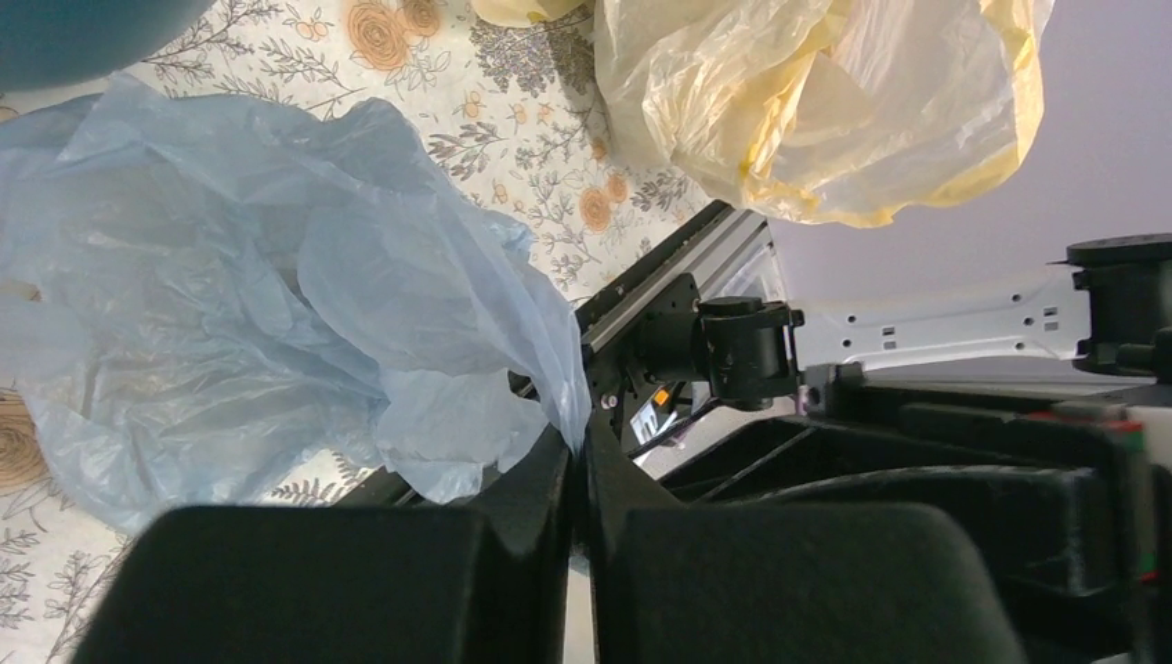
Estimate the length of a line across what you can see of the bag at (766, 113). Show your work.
Real size ≈ 33.4 cm
Edge pixels: (610, 113), (1041, 113)
Size in pixels = 1041 − 610 = 431 px
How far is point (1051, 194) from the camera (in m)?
0.59
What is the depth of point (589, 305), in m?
0.52
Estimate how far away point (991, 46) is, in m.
0.44
